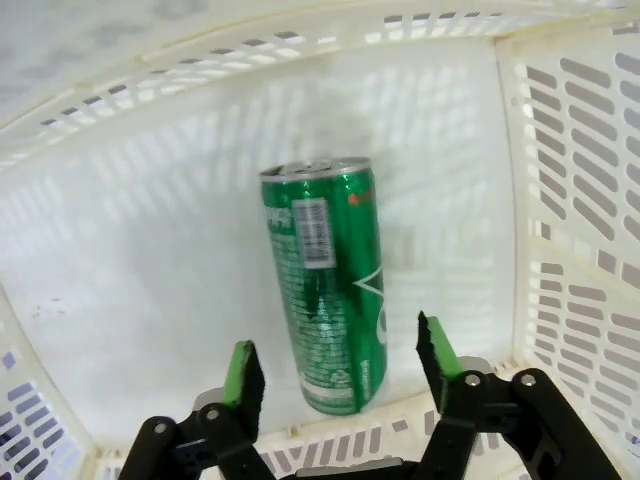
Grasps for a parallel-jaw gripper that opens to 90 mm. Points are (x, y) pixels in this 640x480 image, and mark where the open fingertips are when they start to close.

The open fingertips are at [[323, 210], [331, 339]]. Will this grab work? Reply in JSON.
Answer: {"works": false, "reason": "too_narrow"}

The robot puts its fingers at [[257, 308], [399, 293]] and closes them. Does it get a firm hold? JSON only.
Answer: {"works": true}

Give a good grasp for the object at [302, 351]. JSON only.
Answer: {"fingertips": [[257, 291], [395, 267]]}

